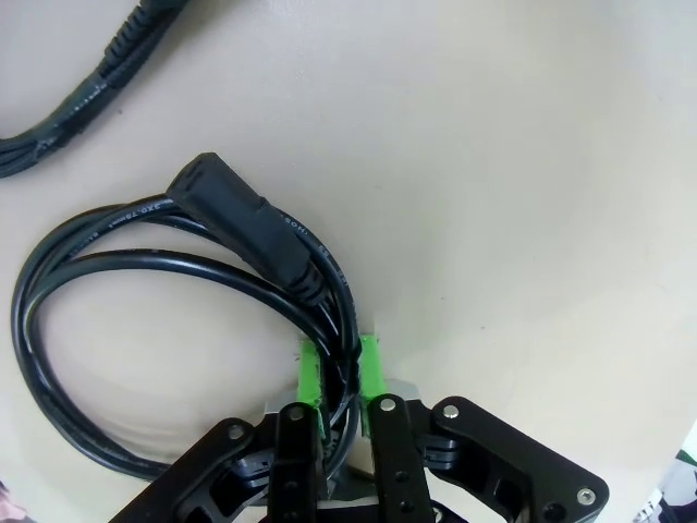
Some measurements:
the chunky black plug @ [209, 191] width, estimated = 1.7 centimeters
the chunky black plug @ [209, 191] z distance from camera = 9.7 centimeters
